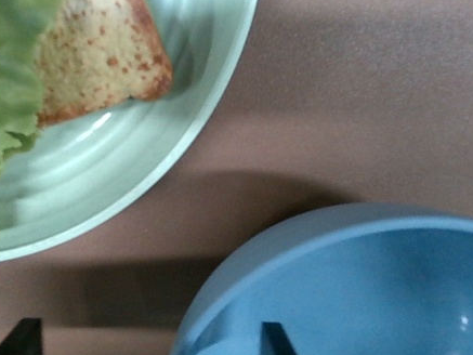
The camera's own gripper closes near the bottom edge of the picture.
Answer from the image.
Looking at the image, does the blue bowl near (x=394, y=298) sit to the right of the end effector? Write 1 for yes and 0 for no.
1
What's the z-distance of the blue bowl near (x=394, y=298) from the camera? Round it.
17 centimetres
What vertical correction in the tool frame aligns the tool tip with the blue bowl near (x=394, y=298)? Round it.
up by 2 centimetres
